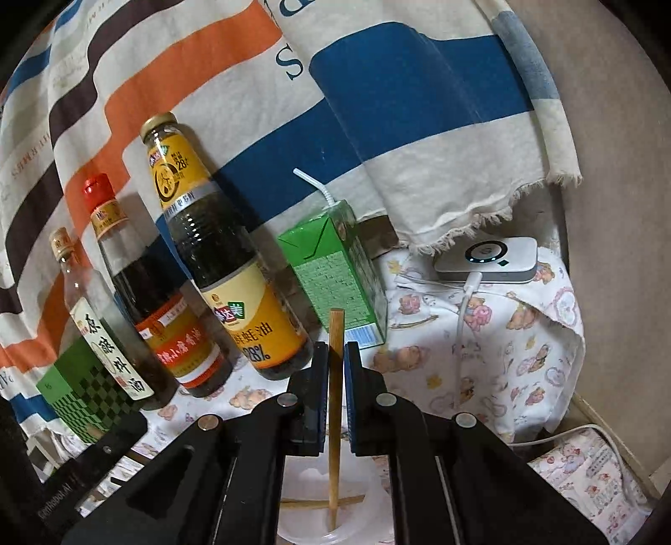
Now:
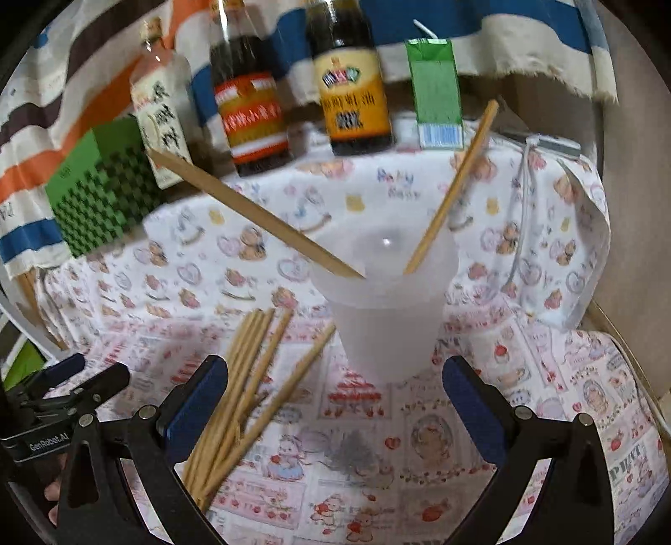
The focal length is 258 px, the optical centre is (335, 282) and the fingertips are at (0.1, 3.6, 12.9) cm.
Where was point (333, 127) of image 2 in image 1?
[246, 357]
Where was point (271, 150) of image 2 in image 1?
[206, 375]
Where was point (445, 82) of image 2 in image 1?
[339, 280]
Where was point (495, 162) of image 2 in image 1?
[425, 344]
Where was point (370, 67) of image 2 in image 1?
[253, 289]
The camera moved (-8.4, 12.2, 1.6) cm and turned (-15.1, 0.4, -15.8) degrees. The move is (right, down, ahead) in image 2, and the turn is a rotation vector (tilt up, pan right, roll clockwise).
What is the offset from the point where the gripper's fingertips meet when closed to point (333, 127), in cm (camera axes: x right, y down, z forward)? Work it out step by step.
Match in image 1: (246, 357)
Lens distortion: too large to triangulate
Depth ≈ 19.8 cm
Right of the camera ≈ -0.2 cm
Down from the camera ≈ -13.7 cm
From the fingertips = (right, down, depth) - fingertips = (-0.2, -13.7, 19.8) - (0.1, 3.6, 12.9) = (-0.3, -17.3, 6.9) cm
If I closed now, would that point be between the fingertips? no
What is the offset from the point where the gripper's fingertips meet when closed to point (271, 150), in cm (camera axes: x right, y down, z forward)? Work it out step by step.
Match in image 1: (206, 375)
Lens distortion: too large to triangulate
Depth ≈ 21.9 cm
Right of the camera ≈ -6.2 cm
Down from the camera ≈ -12.7 cm
From the fingertips = (right, down, depth) - fingertips = (-6.2, -12.7, 21.9) - (0.1, 3.6, 12.9) = (-6.3, -16.3, 9.0) cm
If I closed now, would that point be between the fingertips? no
